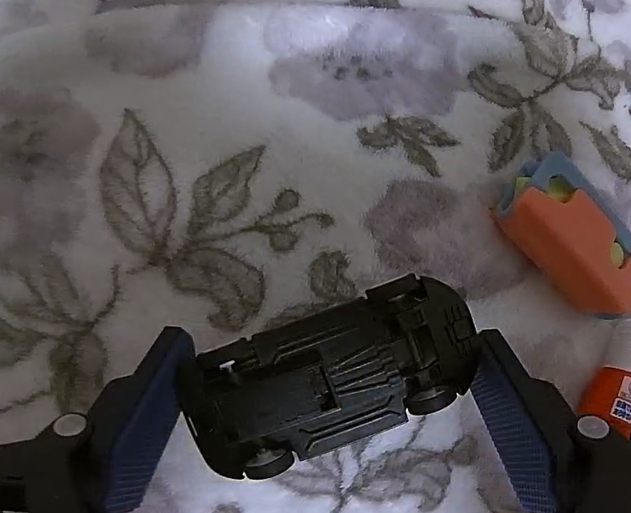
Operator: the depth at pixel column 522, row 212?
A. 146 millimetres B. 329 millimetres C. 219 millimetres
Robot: A
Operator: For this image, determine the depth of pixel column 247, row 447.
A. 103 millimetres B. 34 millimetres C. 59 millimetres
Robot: A
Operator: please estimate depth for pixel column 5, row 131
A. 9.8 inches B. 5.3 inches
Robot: B
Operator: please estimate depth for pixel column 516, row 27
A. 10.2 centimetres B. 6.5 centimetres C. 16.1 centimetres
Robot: C
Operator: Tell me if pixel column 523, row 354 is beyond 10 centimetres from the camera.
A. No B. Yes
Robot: B
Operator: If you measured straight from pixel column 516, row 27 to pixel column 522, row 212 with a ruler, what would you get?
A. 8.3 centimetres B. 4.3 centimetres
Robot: A
